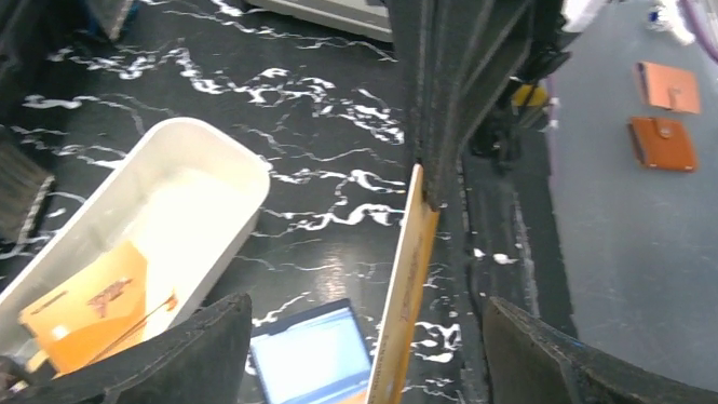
The gripper backs away from the long white tray at pixel (x=190, y=179) by moving to the right.
Pushing the long white tray at pixel (x=190, y=179) to the orange-yellow credit card moves it, in depth from the camera, closer
Best lateral move for the gripper to line up with the orange-yellow credit card: right.
